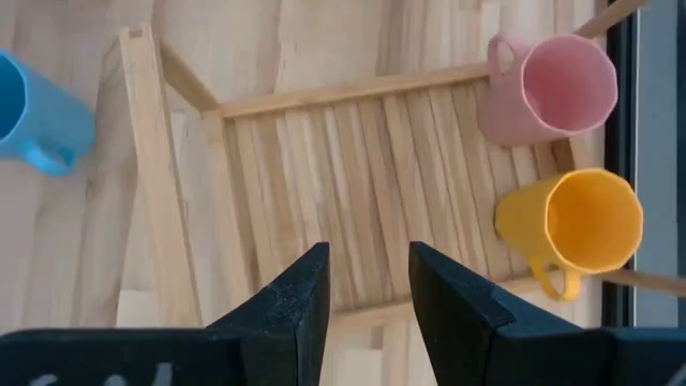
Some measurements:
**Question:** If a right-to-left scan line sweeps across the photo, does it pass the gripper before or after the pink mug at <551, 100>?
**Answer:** after

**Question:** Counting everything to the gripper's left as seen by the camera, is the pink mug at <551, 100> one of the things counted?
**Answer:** no

